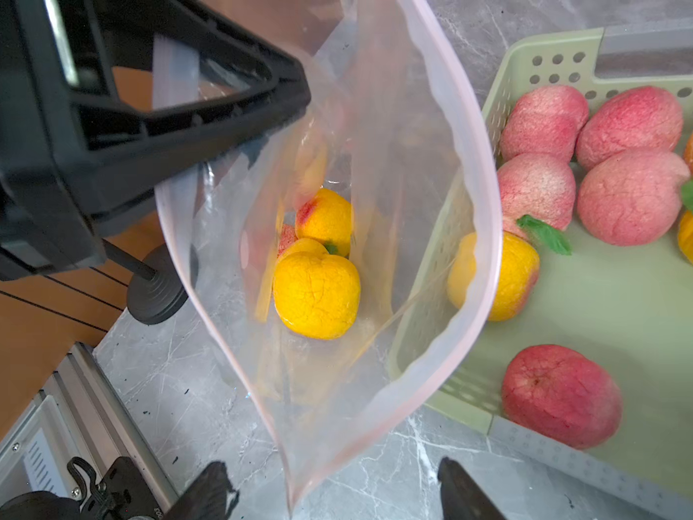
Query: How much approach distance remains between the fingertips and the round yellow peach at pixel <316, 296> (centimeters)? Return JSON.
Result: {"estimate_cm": 14.1}
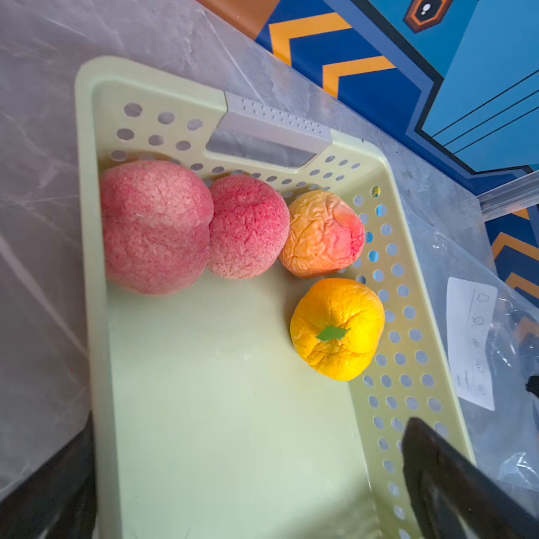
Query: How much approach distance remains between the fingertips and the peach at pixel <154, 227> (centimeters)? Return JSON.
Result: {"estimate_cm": 7.4}
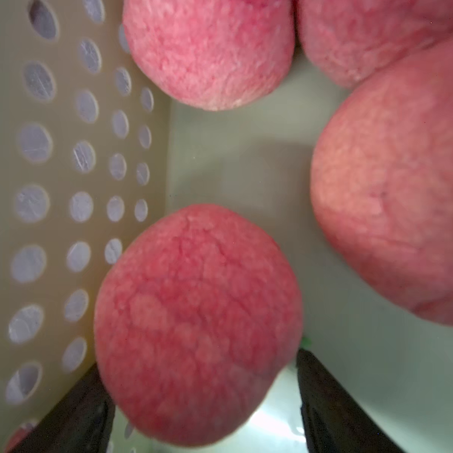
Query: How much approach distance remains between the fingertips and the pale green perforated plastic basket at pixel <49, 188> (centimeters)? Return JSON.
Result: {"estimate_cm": 0.5}
